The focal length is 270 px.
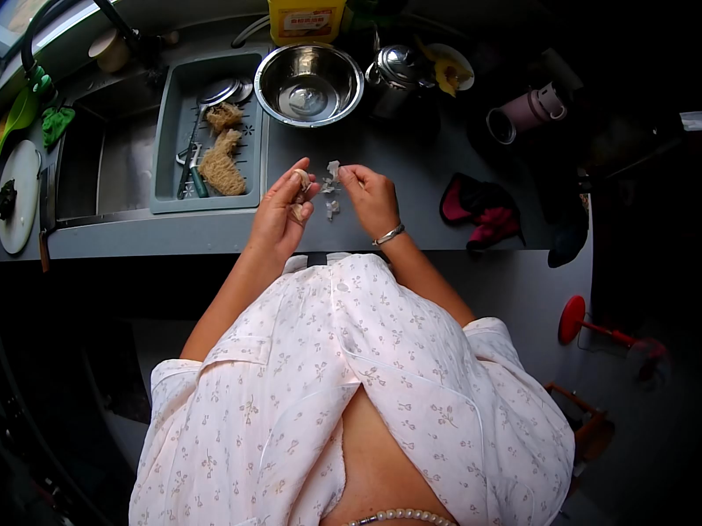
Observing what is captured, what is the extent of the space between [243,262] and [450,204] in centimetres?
44.2

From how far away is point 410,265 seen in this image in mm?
365

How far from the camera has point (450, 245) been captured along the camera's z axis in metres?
0.574

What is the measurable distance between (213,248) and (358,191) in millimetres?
309

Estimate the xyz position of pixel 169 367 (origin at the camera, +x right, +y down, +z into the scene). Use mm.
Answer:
(-217, 128, 255)

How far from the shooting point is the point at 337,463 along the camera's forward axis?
13.0 cm

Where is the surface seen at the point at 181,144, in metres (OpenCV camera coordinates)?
(-0.409, -0.292, 0.518)

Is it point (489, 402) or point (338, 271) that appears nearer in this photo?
point (489, 402)

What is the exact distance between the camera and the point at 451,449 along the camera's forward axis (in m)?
0.132

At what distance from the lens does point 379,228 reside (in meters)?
0.370

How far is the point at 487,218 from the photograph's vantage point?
55.7 centimetres

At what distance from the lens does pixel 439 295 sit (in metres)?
0.358

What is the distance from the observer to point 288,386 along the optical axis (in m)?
0.181

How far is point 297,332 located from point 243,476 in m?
0.132

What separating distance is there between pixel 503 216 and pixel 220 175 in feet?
2.133

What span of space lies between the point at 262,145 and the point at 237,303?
0.327 m

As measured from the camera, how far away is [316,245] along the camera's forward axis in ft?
1.774

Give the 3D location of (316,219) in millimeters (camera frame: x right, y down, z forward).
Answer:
(-67, -86, 523)

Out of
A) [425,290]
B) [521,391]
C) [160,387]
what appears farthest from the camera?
[425,290]

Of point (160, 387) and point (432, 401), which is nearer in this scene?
point (432, 401)

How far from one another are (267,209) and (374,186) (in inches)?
5.90

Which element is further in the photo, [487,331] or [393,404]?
[487,331]

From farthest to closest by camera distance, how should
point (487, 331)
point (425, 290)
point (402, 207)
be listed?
1. point (402, 207)
2. point (425, 290)
3. point (487, 331)
